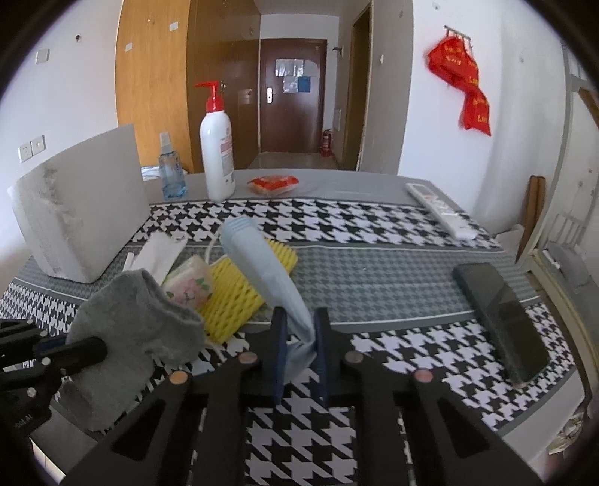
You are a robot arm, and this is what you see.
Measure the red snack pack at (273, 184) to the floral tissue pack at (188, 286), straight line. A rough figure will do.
Around 0.25 meters

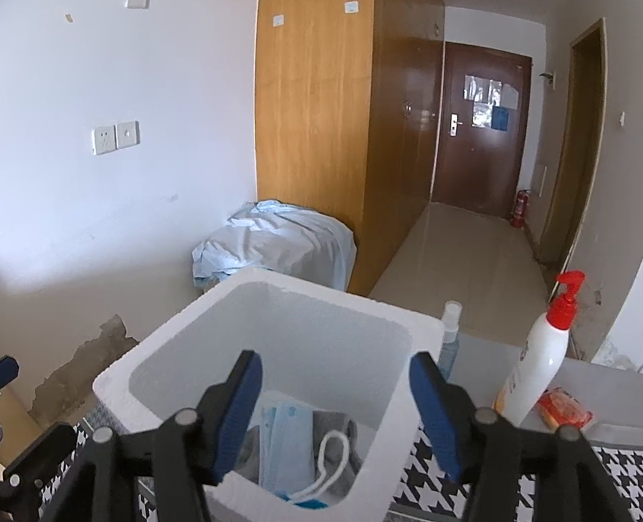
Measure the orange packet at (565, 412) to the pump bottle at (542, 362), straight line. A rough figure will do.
Around 0.14 meters

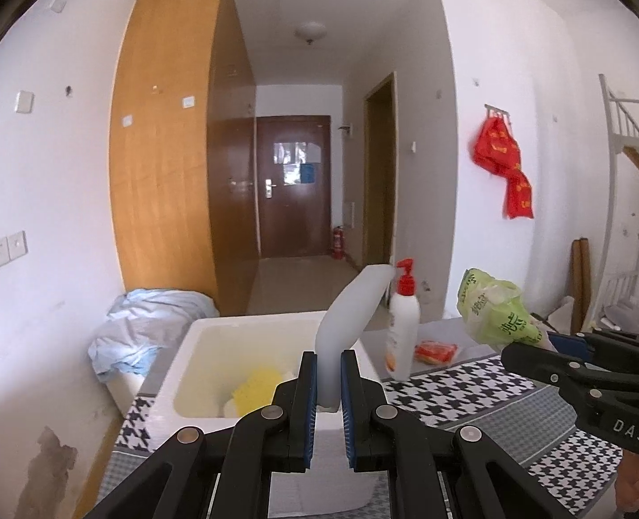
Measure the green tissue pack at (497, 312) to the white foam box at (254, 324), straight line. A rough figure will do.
Around 0.25 meters

